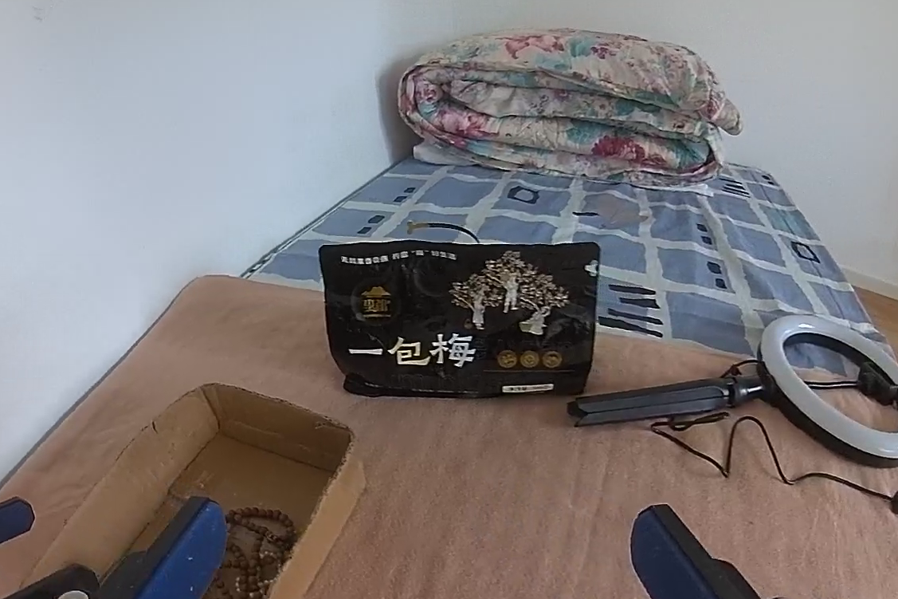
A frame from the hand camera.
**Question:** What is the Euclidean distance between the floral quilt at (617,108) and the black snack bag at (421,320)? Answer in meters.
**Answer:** 0.77

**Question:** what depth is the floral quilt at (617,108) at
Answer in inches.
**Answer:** 34

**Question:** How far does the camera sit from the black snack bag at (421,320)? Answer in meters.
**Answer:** 0.42

